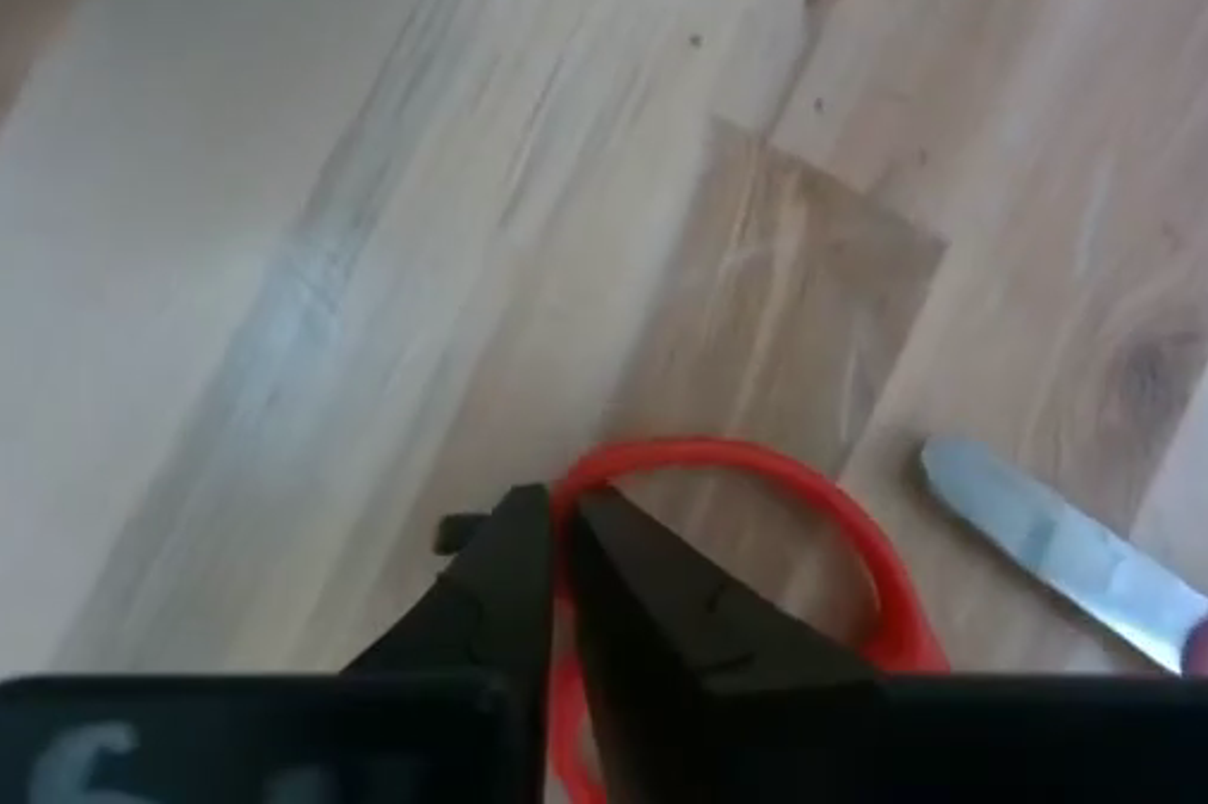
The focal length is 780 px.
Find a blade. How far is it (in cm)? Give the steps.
Pixel: (1056, 542)
Opposite edges: (923, 447), (1187, 633)
Apparent size = √((1187 - 923)² + (633 - 447)²) = 323 px
Actual size ≈ 4.6 cm
Distance from the camera = focal length · actual size / apparent size = 780 · 4.6 / 323 = 11.1 cm
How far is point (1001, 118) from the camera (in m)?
0.113
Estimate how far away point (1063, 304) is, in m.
0.112
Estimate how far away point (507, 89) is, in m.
0.108
